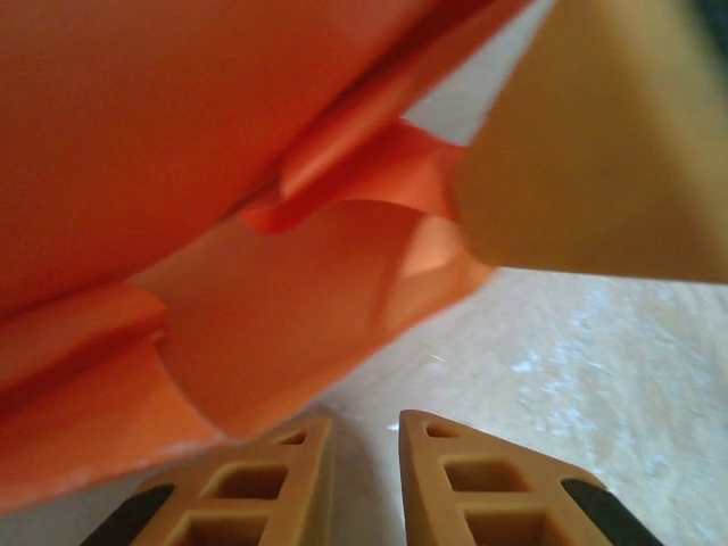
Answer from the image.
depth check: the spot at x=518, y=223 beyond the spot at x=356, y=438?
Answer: No.
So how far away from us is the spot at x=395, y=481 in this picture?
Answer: 101 mm.
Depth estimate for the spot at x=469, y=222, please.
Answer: 66 mm.
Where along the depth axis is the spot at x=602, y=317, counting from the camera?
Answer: 143 mm.
